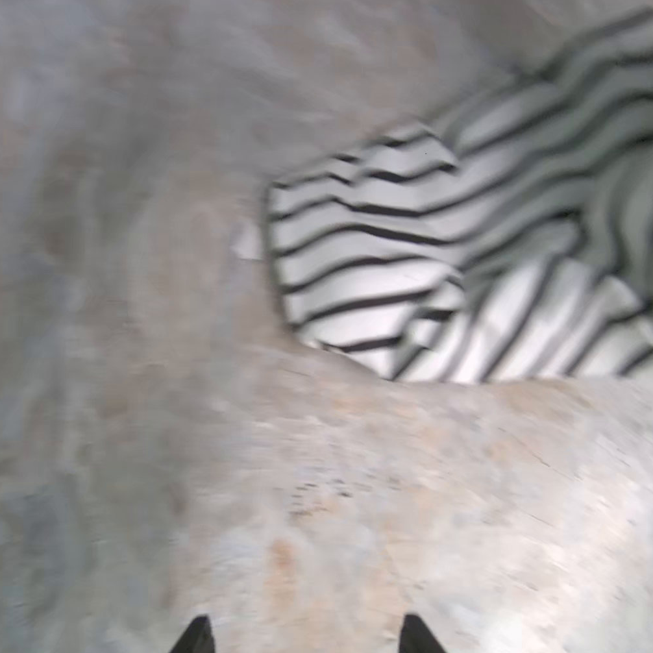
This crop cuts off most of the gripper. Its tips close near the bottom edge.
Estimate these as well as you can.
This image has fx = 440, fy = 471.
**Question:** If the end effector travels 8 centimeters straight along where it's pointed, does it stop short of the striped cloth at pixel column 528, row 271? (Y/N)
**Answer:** Y

